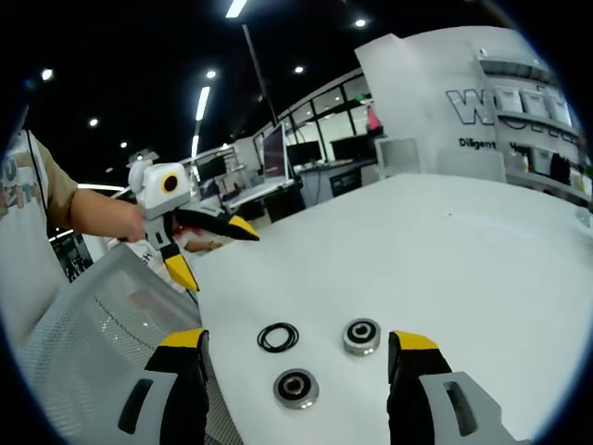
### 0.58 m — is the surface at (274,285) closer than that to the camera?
Yes

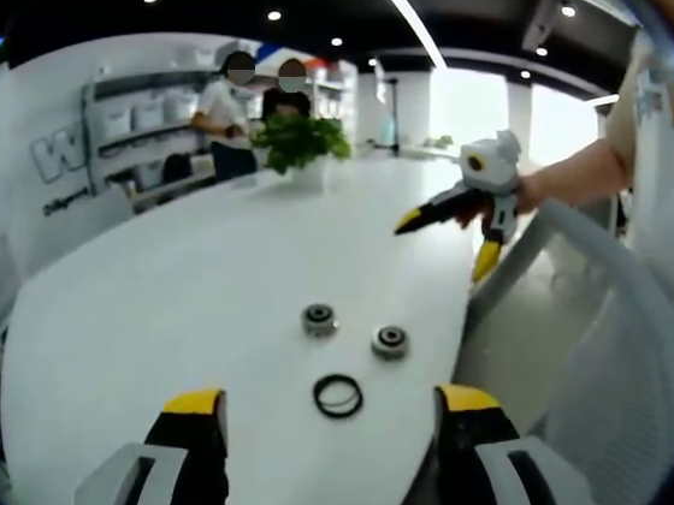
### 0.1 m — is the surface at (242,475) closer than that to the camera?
No

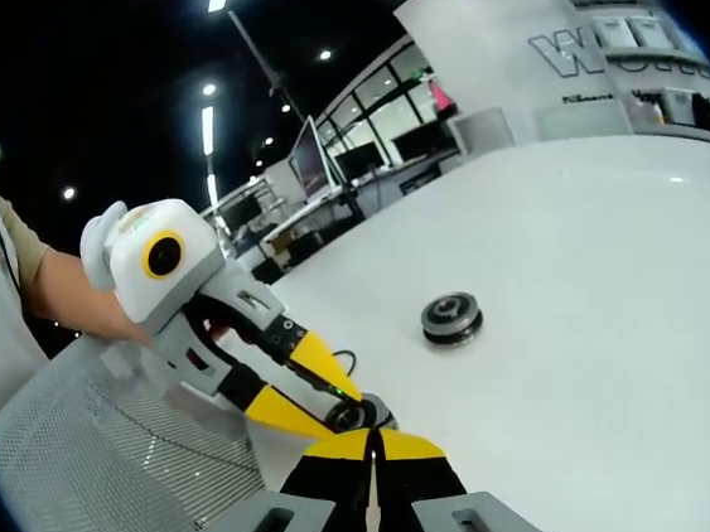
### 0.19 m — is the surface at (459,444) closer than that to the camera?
Yes

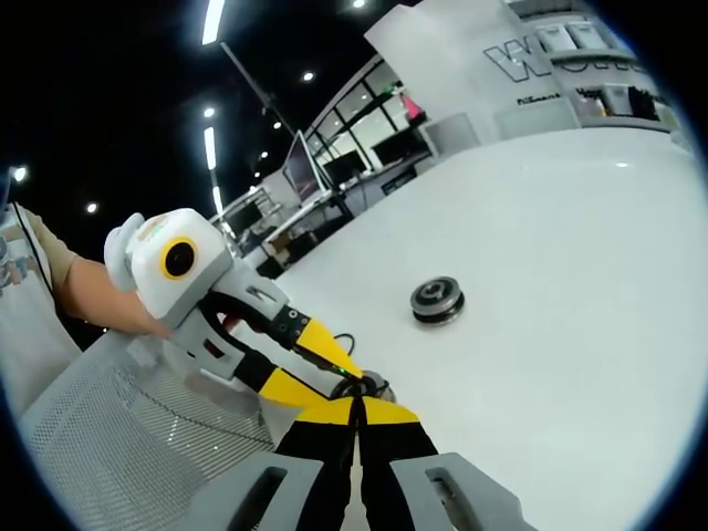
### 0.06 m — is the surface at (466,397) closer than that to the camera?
No

